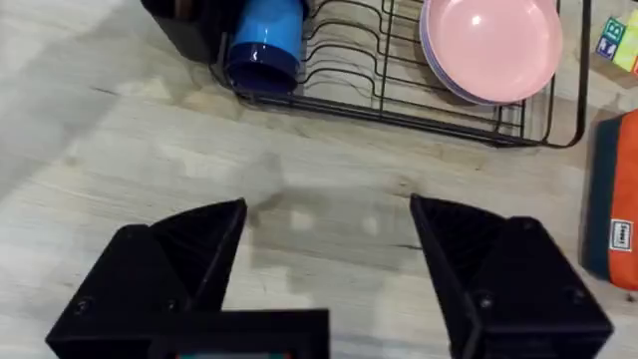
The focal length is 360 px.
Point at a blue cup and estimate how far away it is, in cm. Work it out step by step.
Location: (264, 55)
Endpoints: (232, 41), (300, 47)
Size in the image = √((300 - 232)² + (47 - 41)²) = 68 px
Actual size ≈ 6.5 cm
Distance = focal length · actual size / size in the image = 360 · 6.5 / 68 = 34.4 cm
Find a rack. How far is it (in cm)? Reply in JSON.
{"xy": [366, 79], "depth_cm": 45.0}
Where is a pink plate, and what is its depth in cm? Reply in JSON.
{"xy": [494, 36], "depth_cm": 44.0}
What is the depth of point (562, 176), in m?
0.48
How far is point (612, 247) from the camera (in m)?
0.44
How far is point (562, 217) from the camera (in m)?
0.47
